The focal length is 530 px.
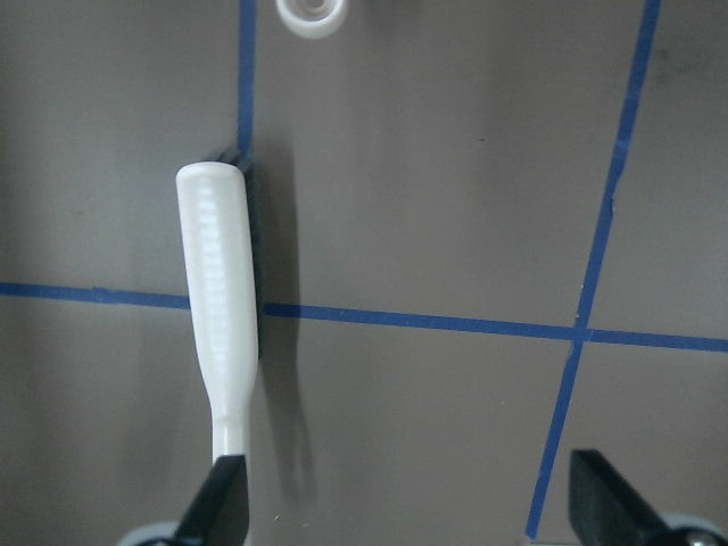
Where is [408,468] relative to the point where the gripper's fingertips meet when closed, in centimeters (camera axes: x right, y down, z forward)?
(1.9, 9.6, 25.2)

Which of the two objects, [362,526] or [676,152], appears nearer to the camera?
[676,152]

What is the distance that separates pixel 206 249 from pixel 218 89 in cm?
10.4

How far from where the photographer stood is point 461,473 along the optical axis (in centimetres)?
41.4

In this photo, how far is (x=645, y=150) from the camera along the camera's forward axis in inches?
13.57

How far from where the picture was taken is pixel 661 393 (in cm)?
39.7

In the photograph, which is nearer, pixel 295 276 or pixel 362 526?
pixel 295 276

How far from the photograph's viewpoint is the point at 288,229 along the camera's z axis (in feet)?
1.165

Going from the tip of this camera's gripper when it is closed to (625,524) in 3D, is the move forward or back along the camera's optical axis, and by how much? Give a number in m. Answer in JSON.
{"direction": "back", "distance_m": 0.046}

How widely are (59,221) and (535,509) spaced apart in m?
0.417

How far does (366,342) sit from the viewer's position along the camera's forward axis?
1.248 feet

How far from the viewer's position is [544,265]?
1.202ft

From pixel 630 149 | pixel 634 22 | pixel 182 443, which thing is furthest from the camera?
pixel 182 443

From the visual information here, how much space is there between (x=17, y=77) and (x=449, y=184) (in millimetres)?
280

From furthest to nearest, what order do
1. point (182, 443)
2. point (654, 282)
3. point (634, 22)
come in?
point (182, 443) → point (654, 282) → point (634, 22)

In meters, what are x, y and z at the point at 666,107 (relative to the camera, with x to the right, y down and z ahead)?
(0.190, -0.104, 0.337)

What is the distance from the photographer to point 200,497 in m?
0.122

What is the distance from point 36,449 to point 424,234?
0.338 meters

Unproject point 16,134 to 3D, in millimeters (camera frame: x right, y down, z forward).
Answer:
(-226, -86, 334)

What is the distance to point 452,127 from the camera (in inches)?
13.30

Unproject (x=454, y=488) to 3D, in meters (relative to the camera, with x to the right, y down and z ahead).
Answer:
(0.066, 0.174, 0.418)

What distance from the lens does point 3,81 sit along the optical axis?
0.325m

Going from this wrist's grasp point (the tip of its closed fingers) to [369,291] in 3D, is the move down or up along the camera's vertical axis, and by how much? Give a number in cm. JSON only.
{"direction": "up", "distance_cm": 4.4}

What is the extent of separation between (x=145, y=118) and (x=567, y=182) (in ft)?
0.908

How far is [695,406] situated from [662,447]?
1.62 inches

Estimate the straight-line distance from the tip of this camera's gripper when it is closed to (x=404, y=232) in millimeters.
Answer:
216

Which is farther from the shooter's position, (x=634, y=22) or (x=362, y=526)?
(x=362, y=526)
